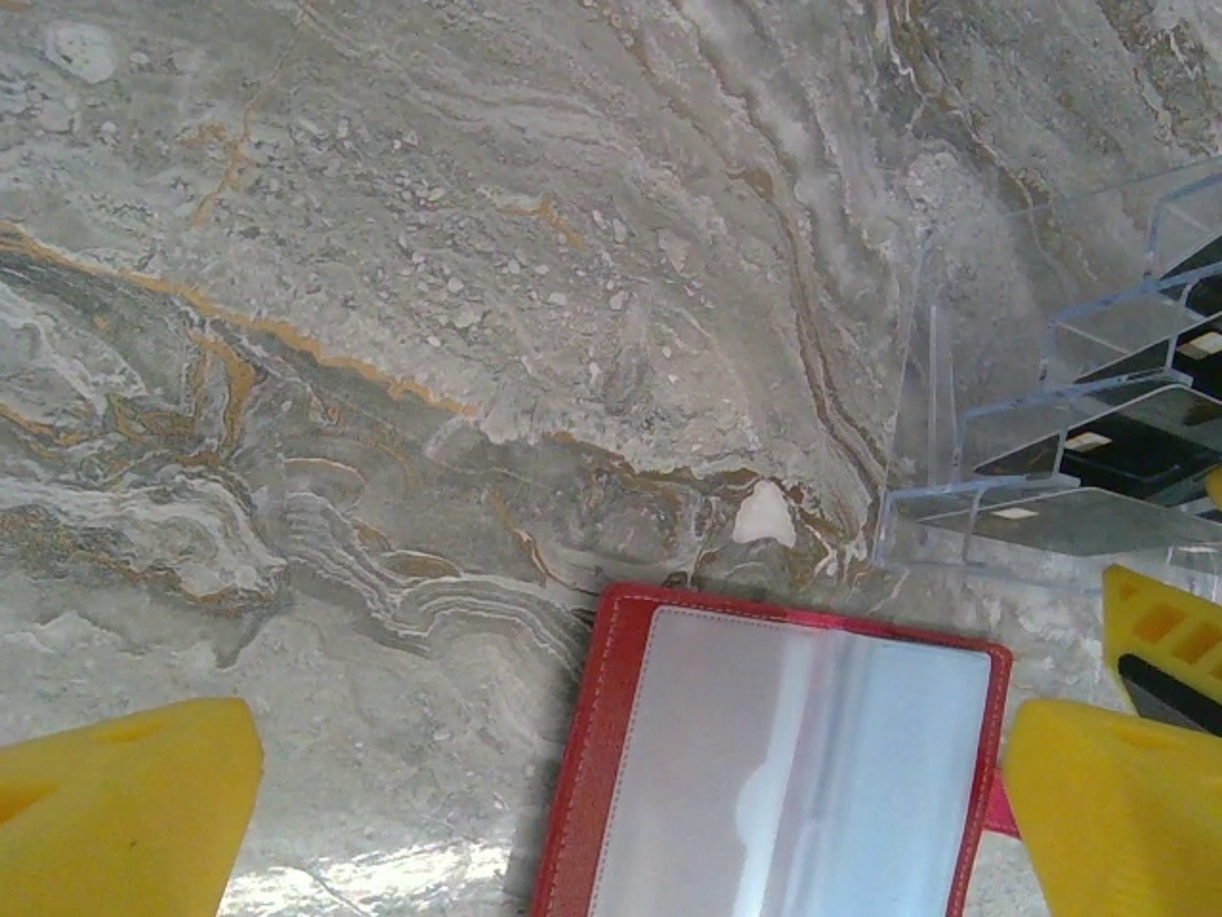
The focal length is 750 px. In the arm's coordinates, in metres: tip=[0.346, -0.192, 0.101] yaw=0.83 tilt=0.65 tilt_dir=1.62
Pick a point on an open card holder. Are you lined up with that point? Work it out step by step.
Open card holder: pixel (802, 765)
Where the gripper would land if lowered straight down: (451, 615)
Offset right in the image ≈ 0.098 m
Offset up in the image ≈ -0.050 m
Image right, in the arm's axes = (cos(yaw), sin(yaw)) = (cos(0.83), sin(0.83)) = (0.675, 0.738)
Image up, in the arm's axes = (-sin(yaw), cos(yaw)) = (-0.738, 0.675)
Move = offset right × image right + offset up × image up = 0.098 × (0.675, 0.738) + (-0.050) × (-0.738, 0.675) = (0.103, 0.039) m
New position = tip + move = (0.346, -0.192) + (0.103, 0.039) = (0.449, -0.153) m
Distance to move = √(0.103² + 0.039²) = 0.110 m
Lined up (within 0.02 m)? 0.110 ≥ 0.02, so no
